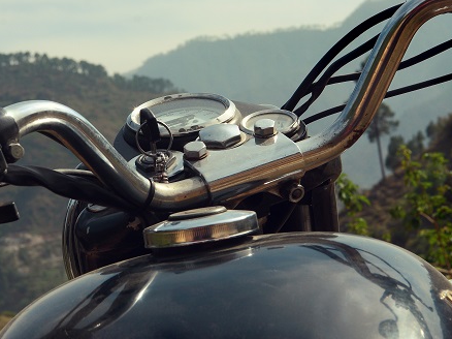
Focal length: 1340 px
Question: Need depth of the chrome handlebar @ (x=253, y=154) from the camera.
Answer: 106.6 centimeters

Question: What's your best estimate of how long the chrome fuel cap @ (x=200, y=227) is?
Answer: 8.1 centimeters

Question: Which has the lower depth value, the chrome fuel cap @ (x=200, y=227) or the speedometer dial @ (x=184, y=116)?
Answer: the chrome fuel cap

Question: Work out how long the speedometer dial @ (x=184, y=116) is.
Answer: 9.9 centimeters

